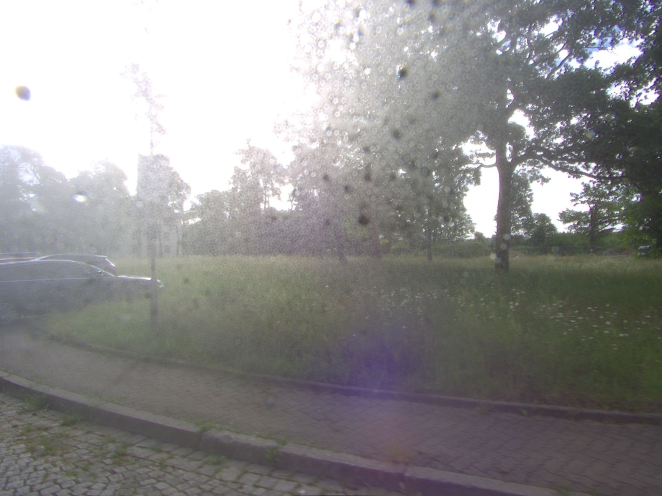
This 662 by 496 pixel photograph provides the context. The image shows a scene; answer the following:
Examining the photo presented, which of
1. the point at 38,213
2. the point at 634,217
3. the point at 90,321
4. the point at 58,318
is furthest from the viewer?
the point at 38,213

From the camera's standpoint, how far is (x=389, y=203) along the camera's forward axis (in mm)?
33099

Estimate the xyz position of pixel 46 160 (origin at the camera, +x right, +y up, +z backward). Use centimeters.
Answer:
(-4926, 1458, -7045)

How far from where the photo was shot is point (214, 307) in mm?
7111

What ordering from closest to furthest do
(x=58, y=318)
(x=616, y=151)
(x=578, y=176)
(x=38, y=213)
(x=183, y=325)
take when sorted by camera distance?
1. (x=183, y=325)
2. (x=58, y=318)
3. (x=616, y=151)
4. (x=578, y=176)
5. (x=38, y=213)

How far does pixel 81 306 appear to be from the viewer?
9828 mm

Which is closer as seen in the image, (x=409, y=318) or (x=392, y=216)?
(x=409, y=318)

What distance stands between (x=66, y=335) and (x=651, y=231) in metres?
45.8

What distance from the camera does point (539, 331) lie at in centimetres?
547

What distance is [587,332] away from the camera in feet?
17.7

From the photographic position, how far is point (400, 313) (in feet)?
20.9

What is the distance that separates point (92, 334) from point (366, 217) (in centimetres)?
2656

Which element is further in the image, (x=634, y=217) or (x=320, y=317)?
(x=634, y=217)

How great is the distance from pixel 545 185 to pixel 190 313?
22.3m

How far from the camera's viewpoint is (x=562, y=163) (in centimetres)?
1825

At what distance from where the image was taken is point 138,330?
651 cm

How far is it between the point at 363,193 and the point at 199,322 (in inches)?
1086

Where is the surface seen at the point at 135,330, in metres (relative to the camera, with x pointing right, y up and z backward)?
(-3.19, -1.29, -6.61)

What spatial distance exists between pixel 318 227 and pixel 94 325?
23504 mm

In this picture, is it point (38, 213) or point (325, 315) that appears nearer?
point (325, 315)

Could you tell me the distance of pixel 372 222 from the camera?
122 ft

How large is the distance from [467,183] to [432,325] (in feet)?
60.0

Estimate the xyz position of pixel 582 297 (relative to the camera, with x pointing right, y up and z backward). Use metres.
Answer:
(6.18, -1.18, -9.97)
